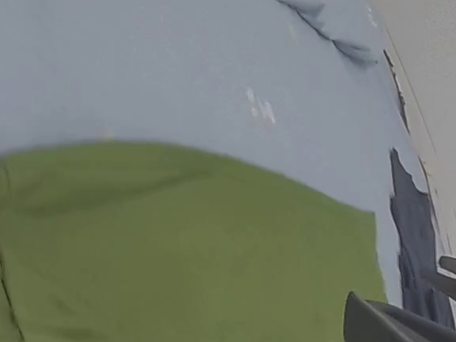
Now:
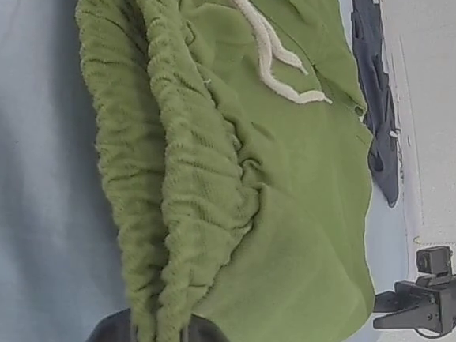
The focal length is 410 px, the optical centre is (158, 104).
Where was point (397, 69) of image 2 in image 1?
[454, 250]
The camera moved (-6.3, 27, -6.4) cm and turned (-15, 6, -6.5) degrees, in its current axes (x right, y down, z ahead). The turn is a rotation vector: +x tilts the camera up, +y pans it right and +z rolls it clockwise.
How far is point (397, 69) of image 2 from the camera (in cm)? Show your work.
Same point in image 1: (454, 250)
Lens distortion: too large to triangulate
Depth ≈ 97.3 cm
